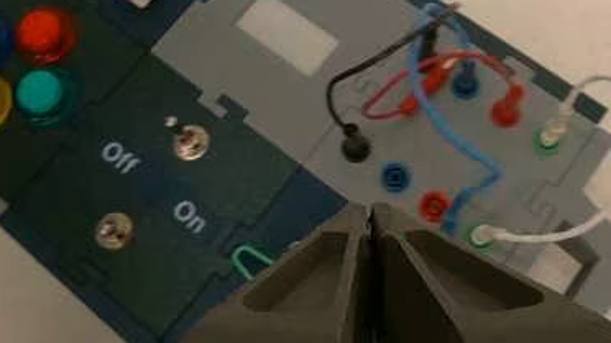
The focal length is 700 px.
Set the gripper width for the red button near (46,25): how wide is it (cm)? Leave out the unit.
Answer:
2.9
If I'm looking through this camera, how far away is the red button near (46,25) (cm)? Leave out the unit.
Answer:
34.8
